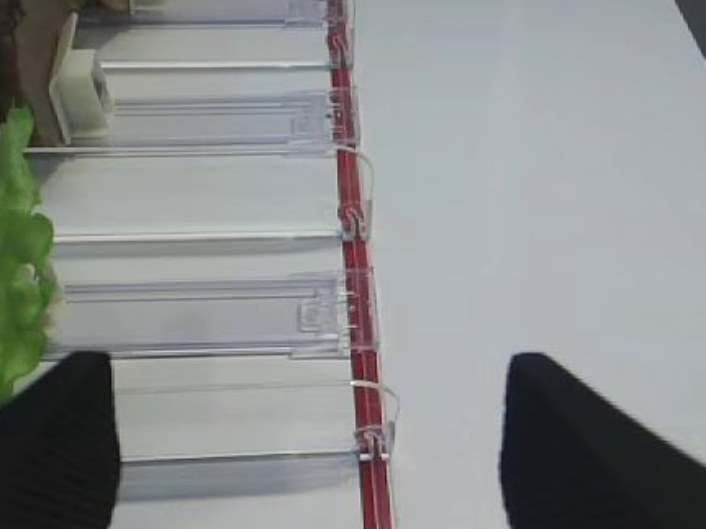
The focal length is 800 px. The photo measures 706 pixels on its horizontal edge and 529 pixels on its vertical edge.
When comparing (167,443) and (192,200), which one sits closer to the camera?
(167,443)

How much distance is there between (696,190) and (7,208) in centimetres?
31.2

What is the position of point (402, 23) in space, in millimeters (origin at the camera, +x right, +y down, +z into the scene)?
(28, -140, 459)

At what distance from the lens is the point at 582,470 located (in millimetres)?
96

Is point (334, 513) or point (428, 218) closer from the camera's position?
point (334, 513)

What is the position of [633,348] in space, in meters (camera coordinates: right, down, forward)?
(0.116, 0.034, 0.342)

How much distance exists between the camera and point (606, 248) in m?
0.372

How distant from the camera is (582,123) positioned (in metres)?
0.418

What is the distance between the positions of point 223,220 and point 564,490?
0.933 feet

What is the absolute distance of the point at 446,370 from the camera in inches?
12.99

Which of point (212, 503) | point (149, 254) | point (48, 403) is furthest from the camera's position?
point (149, 254)

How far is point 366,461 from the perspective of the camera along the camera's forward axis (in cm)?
30.6

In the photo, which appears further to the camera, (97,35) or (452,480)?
(97,35)

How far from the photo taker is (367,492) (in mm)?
299

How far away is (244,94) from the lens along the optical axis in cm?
41.7

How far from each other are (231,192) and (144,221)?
4.3 cm

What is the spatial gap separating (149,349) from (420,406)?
0.367ft

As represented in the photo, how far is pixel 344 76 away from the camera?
42.6cm

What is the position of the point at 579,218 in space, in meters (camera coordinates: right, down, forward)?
(0.106, -0.022, 0.380)

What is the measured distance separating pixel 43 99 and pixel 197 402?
0.154 m

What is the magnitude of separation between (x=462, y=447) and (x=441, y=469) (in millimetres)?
12

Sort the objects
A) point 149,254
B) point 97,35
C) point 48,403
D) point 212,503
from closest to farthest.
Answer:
point 48,403 < point 212,503 < point 149,254 < point 97,35

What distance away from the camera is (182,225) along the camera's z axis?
0.364 metres
